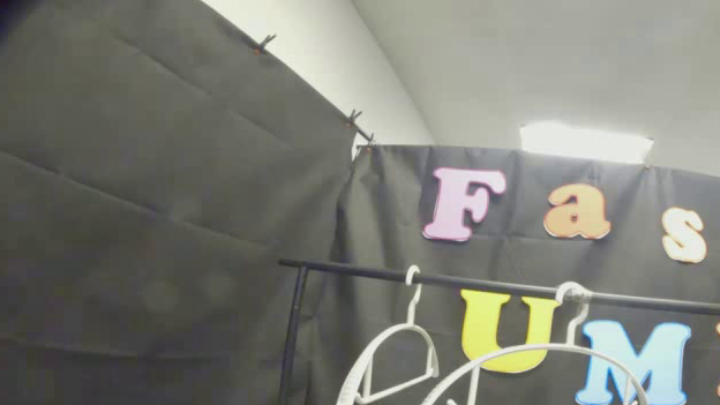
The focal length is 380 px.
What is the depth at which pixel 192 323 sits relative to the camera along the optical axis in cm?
85.2

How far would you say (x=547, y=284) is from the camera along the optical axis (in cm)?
97.5

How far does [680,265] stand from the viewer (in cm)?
79.1

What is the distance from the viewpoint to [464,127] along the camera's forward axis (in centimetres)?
332.7

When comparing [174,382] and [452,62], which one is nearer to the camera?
[174,382]

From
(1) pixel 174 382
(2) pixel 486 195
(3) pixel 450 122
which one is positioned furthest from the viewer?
(3) pixel 450 122

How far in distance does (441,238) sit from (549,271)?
395 millimetres

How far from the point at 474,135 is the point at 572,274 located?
2.66 m

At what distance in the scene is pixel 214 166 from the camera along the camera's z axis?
3.395 ft

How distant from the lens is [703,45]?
4.577 feet

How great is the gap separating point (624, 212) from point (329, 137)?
3.917 feet

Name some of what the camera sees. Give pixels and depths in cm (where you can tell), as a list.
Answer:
- black clothes rail (533, 291): 43.6 cm
- larger hanger (533, 372)

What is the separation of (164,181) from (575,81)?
2692 mm

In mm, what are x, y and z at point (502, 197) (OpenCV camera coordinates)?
(491, -28, 1220)

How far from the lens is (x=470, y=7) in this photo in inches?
82.51

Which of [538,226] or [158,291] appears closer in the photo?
[158,291]

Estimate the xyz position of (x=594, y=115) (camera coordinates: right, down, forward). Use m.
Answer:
(1.827, -0.911, 2.521)

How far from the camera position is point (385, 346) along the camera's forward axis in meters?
1.09
